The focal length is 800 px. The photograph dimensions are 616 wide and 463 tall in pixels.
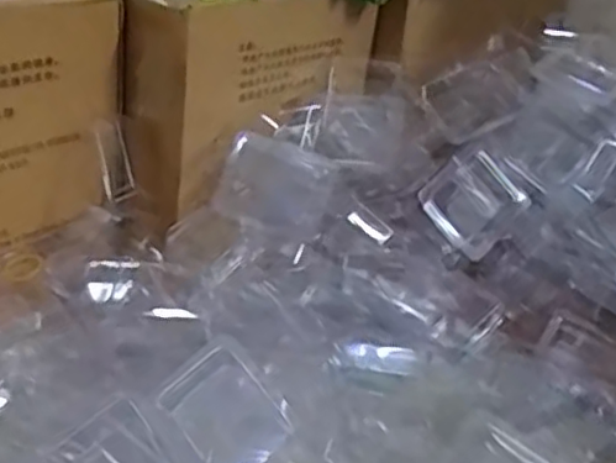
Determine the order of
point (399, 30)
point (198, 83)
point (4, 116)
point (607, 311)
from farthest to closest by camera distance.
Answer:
point (399, 30), point (607, 311), point (198, 83), point (4, 116)

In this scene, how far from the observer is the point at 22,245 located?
65.7 cm

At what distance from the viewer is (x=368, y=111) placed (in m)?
0.764

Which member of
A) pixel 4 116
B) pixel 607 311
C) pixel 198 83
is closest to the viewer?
pixel 4 116

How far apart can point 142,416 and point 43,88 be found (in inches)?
10.62

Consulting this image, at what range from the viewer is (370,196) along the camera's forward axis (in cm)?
71.8

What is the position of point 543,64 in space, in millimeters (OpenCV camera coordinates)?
(225, -160, 770)

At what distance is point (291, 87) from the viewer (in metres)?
0.759

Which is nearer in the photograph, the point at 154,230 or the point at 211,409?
the point at 211,409

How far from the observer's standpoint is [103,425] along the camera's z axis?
20.31 inches

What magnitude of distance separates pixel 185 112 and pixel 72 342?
0.678ft

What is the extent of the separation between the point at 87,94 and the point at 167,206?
0.118 m

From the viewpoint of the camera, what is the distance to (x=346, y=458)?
0.565 meters

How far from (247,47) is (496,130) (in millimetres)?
238

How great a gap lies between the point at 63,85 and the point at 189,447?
30.0 centimetres

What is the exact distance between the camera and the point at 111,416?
521 mm

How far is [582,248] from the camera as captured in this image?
74.3 centimetres

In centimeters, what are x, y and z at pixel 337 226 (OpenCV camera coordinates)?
(2.4, -0.5, 67.8)

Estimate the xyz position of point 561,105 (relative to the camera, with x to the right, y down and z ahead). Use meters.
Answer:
(0.235, -0.118, 0.754)

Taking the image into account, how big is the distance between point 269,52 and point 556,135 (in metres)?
0.284

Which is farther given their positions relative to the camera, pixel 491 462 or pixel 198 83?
pixel 198 83

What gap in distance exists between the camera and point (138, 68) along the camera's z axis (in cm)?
66.7

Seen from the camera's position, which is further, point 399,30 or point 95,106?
point 399,30
